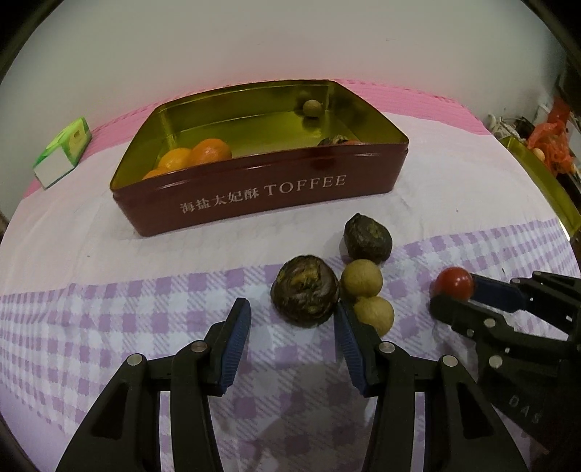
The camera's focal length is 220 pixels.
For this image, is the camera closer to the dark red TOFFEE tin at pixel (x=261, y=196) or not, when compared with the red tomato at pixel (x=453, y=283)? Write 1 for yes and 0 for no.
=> 0
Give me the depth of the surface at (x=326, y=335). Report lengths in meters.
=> 0.119 meters
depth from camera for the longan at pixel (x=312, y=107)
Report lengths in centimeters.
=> 24.5 centimeters
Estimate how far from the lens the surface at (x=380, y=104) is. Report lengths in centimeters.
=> 31.2 centimeters
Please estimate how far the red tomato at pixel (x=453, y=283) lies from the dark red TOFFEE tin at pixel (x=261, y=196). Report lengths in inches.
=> 5.6 inches
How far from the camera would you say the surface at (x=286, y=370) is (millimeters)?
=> 107 millimeters
